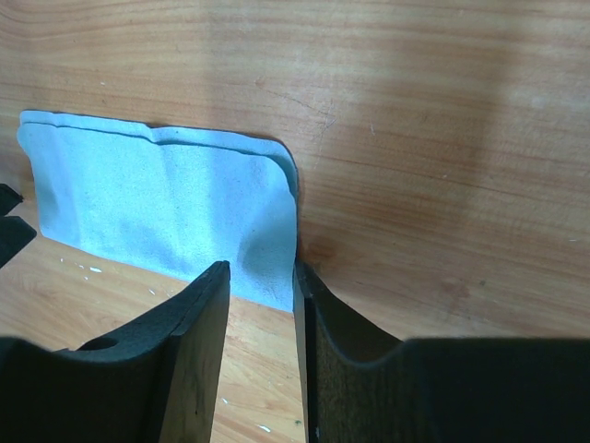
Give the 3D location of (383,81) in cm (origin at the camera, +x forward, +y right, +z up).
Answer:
(10.9, 2.4, 3.8)

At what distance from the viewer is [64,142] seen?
0.17 metres

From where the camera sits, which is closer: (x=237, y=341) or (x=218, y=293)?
(x=218, y=293)

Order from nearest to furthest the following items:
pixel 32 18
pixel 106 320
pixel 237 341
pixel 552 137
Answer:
pixel 552 137 → pixel 32 18 → pixel 237 341 → pixel 106 320

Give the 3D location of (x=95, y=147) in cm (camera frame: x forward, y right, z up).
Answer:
(16.2, -8.4, 3.1)

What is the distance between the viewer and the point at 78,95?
0.506 feet

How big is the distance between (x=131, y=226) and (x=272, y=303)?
0.07m

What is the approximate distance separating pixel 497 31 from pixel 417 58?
0.02 m

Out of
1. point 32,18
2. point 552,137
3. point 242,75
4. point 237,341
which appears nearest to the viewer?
point 552,137

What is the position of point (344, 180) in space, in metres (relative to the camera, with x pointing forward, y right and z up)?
(0.127, 0.016, 0.013)

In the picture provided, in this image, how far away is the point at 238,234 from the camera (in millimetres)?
153

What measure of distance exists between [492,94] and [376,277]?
0.07 m

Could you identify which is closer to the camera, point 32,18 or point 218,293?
point 218,293

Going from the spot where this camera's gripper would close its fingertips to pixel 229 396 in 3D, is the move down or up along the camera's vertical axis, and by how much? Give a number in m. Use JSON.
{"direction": "down", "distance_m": 0.076}

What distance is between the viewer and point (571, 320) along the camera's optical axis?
0.394ft

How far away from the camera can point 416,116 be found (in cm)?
11.0

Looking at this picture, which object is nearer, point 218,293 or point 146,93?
point 218,293

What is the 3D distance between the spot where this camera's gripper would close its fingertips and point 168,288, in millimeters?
66

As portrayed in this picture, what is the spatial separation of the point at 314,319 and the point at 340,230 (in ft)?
0.16

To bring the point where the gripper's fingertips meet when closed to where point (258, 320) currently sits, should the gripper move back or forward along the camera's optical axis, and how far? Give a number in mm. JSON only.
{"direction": "forward", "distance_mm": 26}

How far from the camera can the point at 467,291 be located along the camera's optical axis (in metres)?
0.13

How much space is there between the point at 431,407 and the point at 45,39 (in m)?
0.18

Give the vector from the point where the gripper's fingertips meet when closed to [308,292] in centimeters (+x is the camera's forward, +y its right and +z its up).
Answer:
(-3.8, 1.7, -0.1)

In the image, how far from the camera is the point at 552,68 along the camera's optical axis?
0.09m

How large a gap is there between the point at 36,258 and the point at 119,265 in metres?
0.07

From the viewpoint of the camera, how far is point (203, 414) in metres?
0.10

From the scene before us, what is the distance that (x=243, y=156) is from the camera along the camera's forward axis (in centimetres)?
13.5
